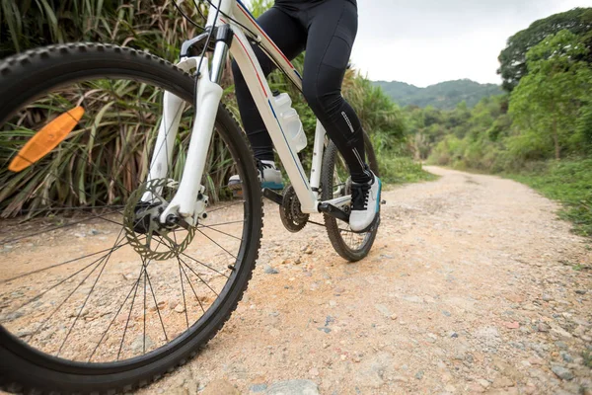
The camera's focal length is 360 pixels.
Query: Is the white and black shoe seen at (x=365, y=204)'s width bigger than 6in?
[A] No [B] Yes
Result: A
Query: The disc brake rotor: how wide?
[A] 6.4in [B] 9.7in
Result: A
Query: Estimate the actual length of the water bottle.
[A] 14.2in [B] 26.4in [C] 49.3in [D] 7.6in
Result: D
Query: Work out how far the white suspension fork is from the camera's viewpoint.
[A] 45.7in [B] 29.3in
Result: B
Query: Please tell me whether the white and black shoe seen at (x=365, y=204) or the disc brake rotor is farther from the camera.
[A] the white and black shoe [B] the disc brake rotor
Result: A
